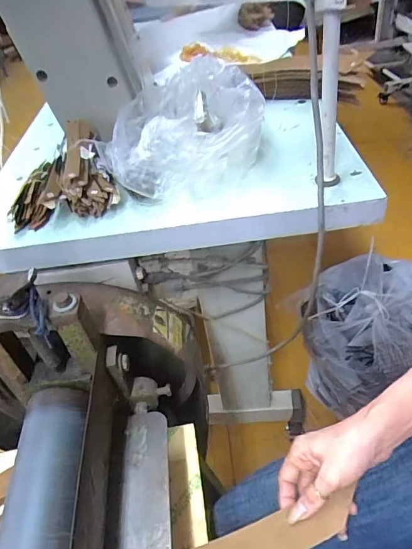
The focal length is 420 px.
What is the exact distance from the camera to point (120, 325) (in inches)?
19.08

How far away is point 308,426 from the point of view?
1.044m

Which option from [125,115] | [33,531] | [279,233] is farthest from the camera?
[125,115]

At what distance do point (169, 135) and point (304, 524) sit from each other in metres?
0.417

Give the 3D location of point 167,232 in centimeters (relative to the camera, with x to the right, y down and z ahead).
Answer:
(-4.6, -4.9, 49.0)

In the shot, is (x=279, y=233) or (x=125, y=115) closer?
(x=279, y=233)

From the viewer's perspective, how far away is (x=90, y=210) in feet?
1.684

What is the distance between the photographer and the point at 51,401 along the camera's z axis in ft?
1.431

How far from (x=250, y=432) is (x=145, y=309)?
25.70 inches

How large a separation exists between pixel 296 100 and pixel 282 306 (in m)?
0.601

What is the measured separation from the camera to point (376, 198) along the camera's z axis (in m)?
0.475

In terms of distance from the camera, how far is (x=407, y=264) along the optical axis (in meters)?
1.100

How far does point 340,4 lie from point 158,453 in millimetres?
493

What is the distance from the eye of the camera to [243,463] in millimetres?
1037

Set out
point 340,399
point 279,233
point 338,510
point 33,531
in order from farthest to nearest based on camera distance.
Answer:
point 340,399, point 279,233, point 338,510, point 33,531

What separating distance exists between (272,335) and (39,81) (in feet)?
2.983

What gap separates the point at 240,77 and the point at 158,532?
1.844 feet

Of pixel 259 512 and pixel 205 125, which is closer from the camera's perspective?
pixel 259 512

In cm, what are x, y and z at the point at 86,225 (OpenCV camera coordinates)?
(-15.0, -6.2, 52.3)

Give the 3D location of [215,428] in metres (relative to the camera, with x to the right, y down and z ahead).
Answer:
(0.023, 0.383, 1.034)

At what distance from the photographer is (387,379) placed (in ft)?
2.851

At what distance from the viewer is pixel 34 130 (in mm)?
671
